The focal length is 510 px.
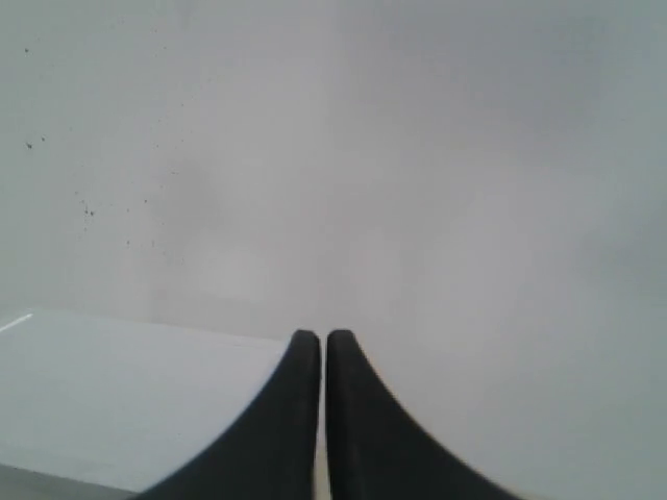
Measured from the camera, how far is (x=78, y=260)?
516 millimetres

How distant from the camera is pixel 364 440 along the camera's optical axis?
74 millimetres

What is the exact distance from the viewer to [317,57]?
0.461 m

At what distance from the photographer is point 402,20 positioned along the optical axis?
44.8cm

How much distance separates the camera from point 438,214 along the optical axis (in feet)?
1.544

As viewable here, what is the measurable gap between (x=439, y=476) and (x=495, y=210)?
1.390 feet

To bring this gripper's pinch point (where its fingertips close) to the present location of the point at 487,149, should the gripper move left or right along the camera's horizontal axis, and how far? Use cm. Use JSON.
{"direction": "right", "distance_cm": 13.8}

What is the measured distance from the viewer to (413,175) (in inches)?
18.44

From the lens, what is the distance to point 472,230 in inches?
18.46

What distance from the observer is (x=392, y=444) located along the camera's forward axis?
0.237 ft

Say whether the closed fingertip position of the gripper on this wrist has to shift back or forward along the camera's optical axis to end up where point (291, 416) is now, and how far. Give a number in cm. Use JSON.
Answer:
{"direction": "back", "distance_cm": 4.0}

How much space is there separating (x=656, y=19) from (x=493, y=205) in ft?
0.644

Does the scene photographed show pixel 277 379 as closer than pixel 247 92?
Yes

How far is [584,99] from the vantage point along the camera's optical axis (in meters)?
0.441

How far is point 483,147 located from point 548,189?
0.068 meters

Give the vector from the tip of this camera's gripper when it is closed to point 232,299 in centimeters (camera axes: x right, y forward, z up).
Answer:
(-9.7, 38.3, -3.7)

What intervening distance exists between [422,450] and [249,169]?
43.0cm

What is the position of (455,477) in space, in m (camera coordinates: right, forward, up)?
(0.015, 0.065, -0.031)

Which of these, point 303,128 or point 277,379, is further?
point 303,128

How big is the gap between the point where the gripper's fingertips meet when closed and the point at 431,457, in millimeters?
52

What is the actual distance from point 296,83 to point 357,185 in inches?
4.25

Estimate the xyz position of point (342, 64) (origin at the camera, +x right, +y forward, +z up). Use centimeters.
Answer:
(0.9, 45.9, 14.7)

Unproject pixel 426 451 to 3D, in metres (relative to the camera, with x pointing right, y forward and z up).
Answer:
(0.013, 0.072, -0.031)

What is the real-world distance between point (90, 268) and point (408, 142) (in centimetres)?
33.6
